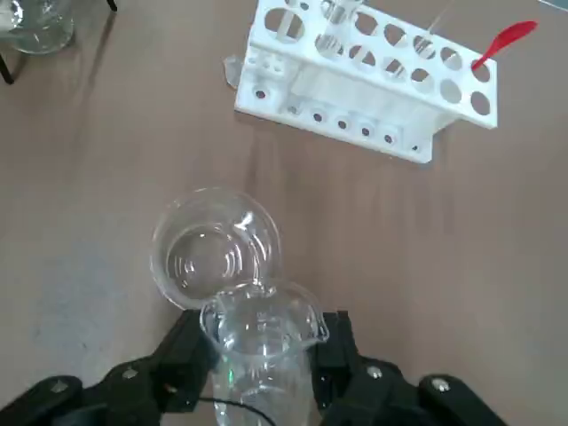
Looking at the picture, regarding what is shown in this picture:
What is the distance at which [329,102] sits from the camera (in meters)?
0.350

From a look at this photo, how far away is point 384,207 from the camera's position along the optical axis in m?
0.358

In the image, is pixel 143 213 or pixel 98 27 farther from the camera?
pixel 98 27

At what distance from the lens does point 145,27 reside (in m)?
0.327

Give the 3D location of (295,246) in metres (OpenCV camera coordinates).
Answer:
(0.008, 0.028, 0.322)

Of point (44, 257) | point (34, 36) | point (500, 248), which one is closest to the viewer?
point (44, 257)

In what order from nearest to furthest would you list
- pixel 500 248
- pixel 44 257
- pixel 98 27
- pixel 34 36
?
pixel 44 257 < pixel 34 36 < pixel 98 27 < pixel 500 248

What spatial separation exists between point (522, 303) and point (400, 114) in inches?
9.94

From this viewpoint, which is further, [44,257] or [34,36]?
[34,36]

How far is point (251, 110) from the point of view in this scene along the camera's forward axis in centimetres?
33.2

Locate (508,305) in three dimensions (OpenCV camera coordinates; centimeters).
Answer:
(24.5, 9.8, 37.6)

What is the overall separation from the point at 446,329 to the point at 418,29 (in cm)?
28.5

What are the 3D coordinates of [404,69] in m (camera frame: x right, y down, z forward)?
(0.095, -0.119, 0.277)

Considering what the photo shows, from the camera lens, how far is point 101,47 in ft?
1.019

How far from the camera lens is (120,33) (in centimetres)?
31.9

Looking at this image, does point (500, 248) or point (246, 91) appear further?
point (500, 248)

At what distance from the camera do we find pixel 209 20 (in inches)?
13.71

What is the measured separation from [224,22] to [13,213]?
10.35 inches

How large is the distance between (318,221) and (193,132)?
0.471ft

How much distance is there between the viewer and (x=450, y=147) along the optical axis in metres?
0.402

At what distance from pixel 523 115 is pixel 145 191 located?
47.4 cm

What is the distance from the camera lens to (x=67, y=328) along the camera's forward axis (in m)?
0.256

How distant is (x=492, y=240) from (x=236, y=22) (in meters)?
0.369
